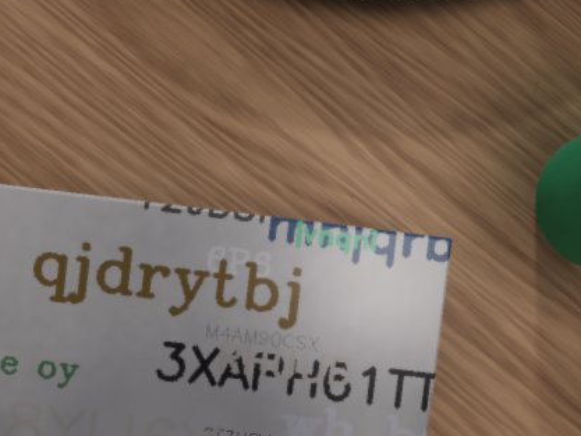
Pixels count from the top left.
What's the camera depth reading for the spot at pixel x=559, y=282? 7.0 inches.
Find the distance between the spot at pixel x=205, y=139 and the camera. 6.9 inches.
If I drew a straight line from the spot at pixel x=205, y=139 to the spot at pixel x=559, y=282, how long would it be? 5.0 inches.
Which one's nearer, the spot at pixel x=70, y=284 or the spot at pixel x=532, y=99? The spot at pixel x=70, y=284.
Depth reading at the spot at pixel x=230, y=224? 5.2 inches.
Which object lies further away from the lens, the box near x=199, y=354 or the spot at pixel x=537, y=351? The spot at pixel x=537, y=351.
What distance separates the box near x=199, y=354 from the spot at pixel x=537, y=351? 4.5 inches.
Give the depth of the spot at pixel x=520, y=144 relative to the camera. 7.0 inches.
